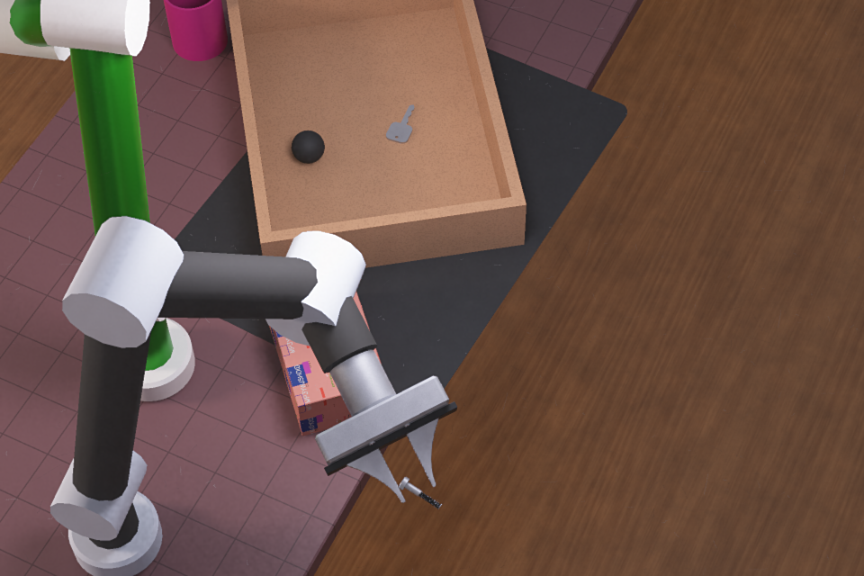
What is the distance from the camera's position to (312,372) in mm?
1769

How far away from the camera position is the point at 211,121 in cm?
205.3

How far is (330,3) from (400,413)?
831 millimetres

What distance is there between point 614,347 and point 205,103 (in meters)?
0.88

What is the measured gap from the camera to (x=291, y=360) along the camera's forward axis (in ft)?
5.83

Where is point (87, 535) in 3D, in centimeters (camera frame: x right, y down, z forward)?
(-33.8, 24.3, 164.0)

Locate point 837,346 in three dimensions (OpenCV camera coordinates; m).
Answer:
(0.644, 0.092, 2.659)

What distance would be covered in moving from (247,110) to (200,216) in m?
0.14

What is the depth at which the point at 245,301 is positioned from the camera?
1374 mm

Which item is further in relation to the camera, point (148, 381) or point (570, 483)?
point (570, 483)

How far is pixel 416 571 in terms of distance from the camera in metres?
2.44

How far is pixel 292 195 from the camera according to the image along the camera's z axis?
1981mm

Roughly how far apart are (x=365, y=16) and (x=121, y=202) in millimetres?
627

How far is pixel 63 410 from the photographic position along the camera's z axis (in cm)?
181.9

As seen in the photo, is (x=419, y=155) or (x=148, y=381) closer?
(x=148, y=381)

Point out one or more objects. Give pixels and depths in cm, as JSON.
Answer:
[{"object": "ball", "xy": [308, 147], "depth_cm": 197.8}]

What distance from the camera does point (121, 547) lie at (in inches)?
66.37

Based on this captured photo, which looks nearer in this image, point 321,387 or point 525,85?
point 321,387
